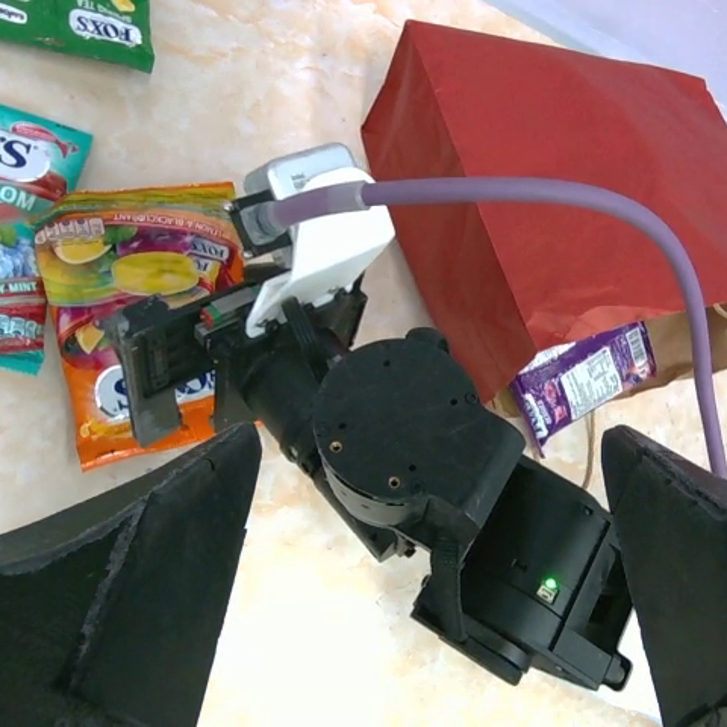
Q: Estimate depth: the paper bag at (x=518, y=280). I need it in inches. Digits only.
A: 13.9
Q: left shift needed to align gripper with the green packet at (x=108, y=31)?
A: Yes.
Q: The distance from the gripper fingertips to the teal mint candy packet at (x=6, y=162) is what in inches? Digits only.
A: 14.6
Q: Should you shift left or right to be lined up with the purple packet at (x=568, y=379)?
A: right
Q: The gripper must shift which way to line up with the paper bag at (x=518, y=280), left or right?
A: right
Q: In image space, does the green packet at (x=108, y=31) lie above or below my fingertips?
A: Above.
